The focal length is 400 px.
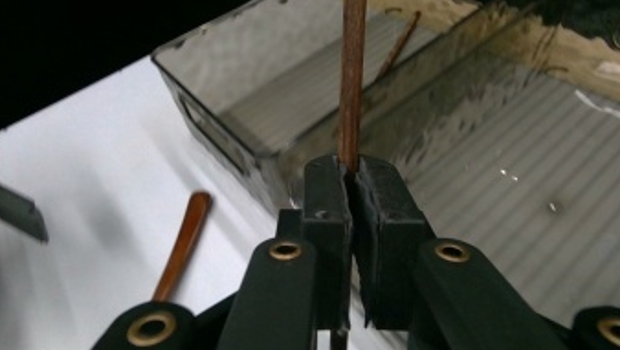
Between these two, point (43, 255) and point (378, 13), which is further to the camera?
point (378, 13)

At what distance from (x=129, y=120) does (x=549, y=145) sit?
0.351 metres

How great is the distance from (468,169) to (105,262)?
25.4 centimetres

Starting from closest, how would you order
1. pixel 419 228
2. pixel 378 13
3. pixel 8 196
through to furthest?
1. pixel 419 228
2. pixel 8 196
3. pixel 378 13

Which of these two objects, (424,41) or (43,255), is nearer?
(43,255)

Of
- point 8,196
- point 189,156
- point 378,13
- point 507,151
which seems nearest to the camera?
point 8,196

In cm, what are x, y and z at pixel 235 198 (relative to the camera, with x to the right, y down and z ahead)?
(-5.4, 1.7, 28.8)

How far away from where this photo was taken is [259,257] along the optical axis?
0.067 m

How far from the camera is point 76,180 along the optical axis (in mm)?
332

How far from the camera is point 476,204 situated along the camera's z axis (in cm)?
25.0

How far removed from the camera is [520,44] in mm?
266

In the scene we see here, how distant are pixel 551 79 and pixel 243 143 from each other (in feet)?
0.829

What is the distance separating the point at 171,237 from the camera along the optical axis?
27.6 cm

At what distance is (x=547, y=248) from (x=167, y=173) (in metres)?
0.266

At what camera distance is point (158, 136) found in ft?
1.150

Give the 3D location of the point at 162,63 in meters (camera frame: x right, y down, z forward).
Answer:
(-0.111, -0.084, 0.294)

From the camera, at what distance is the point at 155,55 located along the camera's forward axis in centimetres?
28.7

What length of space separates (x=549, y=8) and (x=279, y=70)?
0.219 m

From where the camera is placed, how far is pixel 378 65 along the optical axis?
0.357 m

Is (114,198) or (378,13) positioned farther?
(378,13)

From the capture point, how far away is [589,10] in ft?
0.898

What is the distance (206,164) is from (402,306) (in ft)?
0.865

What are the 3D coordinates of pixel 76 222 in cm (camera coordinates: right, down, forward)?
(-17.8, 3.6, 30.2)
